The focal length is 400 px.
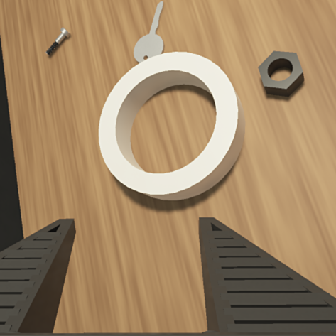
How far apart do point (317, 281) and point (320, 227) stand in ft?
0.106

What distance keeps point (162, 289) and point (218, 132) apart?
11.3 centimetres

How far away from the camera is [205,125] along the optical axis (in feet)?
0.949

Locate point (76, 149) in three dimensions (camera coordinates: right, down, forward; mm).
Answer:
(-76, -15, 328)

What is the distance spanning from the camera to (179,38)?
1.036 feet

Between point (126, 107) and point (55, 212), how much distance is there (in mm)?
104

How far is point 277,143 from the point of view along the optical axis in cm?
26.7

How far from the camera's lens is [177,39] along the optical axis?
316 mm

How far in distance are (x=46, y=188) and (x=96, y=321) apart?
11.5cm

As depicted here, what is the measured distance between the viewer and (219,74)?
0.268 meters

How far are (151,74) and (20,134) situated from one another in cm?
14.4

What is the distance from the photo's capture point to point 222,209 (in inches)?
10.62

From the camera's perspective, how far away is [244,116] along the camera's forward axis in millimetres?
277

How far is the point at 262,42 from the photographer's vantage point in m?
0.288

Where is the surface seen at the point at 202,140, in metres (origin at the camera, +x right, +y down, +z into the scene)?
(0.025, -0.020, 0.287)

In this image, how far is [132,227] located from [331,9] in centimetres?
20.6

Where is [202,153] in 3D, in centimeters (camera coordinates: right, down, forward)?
(2.2, -0.9, 25.9)

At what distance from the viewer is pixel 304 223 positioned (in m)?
0.248
